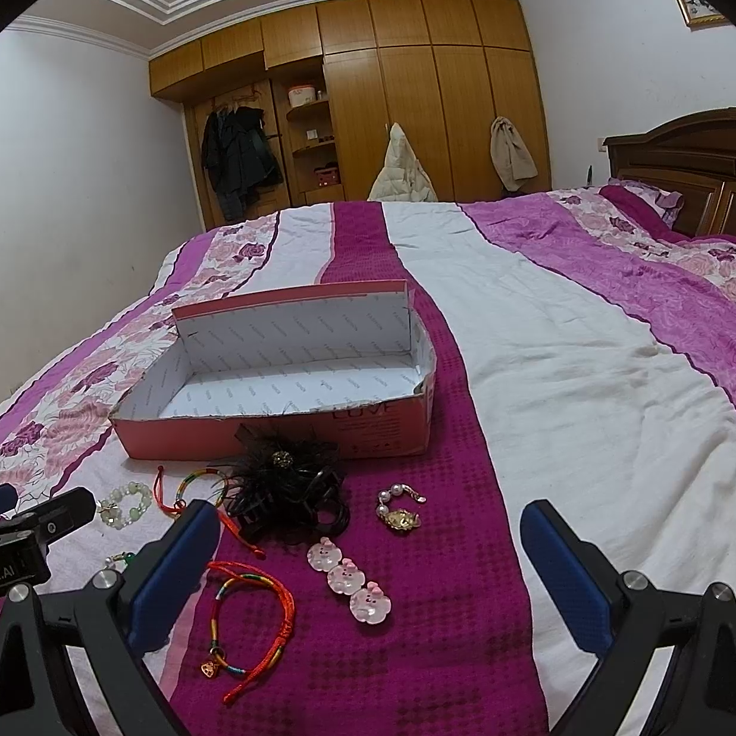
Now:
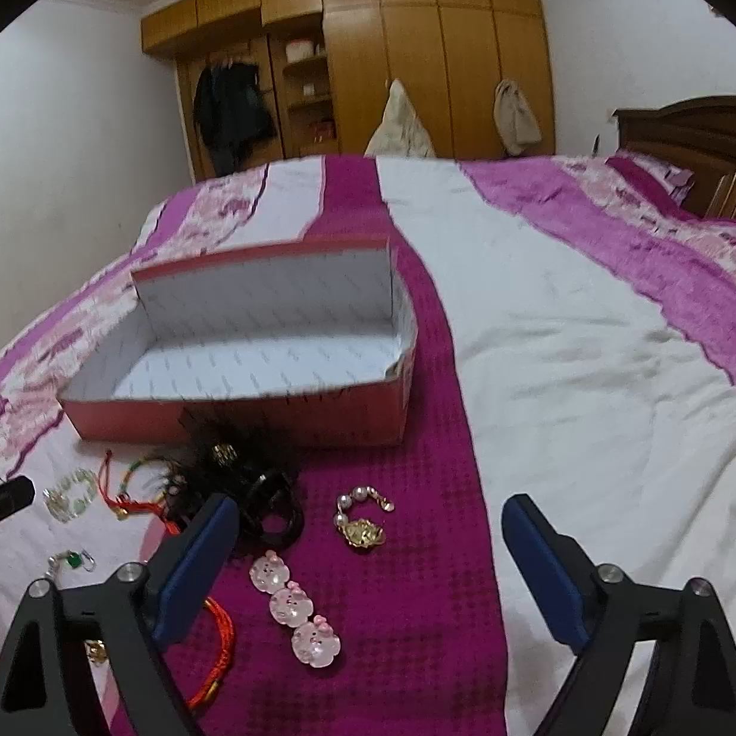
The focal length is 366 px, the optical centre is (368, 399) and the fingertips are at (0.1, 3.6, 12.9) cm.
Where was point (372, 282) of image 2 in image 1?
[392, 320]
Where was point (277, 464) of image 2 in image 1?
[328, 466]
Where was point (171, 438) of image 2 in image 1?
[223, 453]
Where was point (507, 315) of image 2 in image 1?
[510, 344]
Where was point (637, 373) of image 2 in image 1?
[626, 383]
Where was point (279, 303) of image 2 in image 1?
[309, 340]
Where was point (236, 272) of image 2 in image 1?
[271, 311]
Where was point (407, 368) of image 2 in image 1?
[430, 388]
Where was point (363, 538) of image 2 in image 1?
[402, 523]
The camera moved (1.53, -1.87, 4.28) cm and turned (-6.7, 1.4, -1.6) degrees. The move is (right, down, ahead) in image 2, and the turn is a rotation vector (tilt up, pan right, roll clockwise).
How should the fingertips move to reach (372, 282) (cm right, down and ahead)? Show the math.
In image 1: (392, 320)
Lens distortion: small
Corrected for the turn = (392, 320) rotated by (6.7, -1.4, 1.6) degrees = (387, 275)
Disparity in x = 387 − 372 = 15 px
Pixels from centre = 387 − 368 = 19 px
Depth = (focal length × move right − pixels from centre × move ahead) / disparity = (366 × 1.53 − 19 × 4.28) / 15 = (559.98 − 81.32) / 15 = 478.66 / 15 = 31.9 cm
Right of the camera ≈ 0.4 cm
Down from the camera ≈ -10.5 cm
Offset = (right, down, depth) − fingertips = (0.4, -10.5, 31.9) − (0.1, 3.6, 12.9) = (0.3, -14.1, 19.0) cm
Would closing now pinch that exact spot? no
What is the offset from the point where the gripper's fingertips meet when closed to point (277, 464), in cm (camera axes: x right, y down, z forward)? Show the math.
In image 1: (328, 466)
Lens distortion: small
Corrected for the turn = (328, 466) rotated by (6.7, -1.4, 1.6) degrees = (318, 421)
Disparity in y = 421 − 464 = -43 px
Pixels from centre = 421 − 399 = 22 px
Depth = (focal length × move down − pixels from centre × move ahead) / disparity = (366 × (-1.87) − 22 × 4.28) / (-43) = (-684.42 − 94.16) / (-43) = -778.58 / (-43) = 18.1 cm
Right of the camera ≈ -4.6 cm
Down from the camera ≈ 3.4 cm
Offset = (right, down, depth) − fingertips = (-4.6, 3.4, 18.1) − (0.1, 3.6, 12.9) = (-4.7, -0.2, 5.2) cm
Would closing now pinch that exact spot? no
